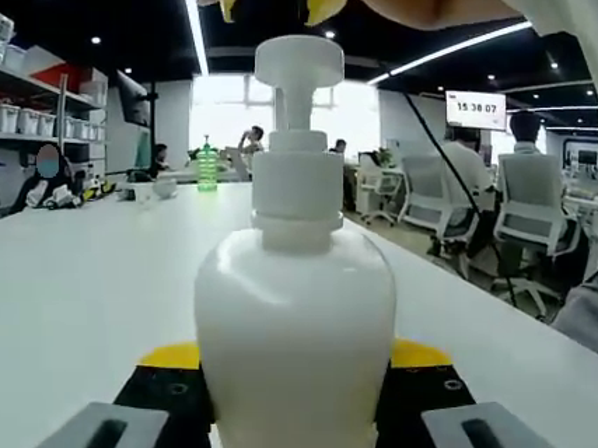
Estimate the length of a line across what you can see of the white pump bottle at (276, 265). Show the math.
Real span ≈ 5.4 cm
Edges: (202, 265), (387, 265)
Span in pixels = 387 - 202 = 185 px
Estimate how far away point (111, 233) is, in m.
0.575
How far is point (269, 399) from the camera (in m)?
0.073
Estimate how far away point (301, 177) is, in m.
0.078
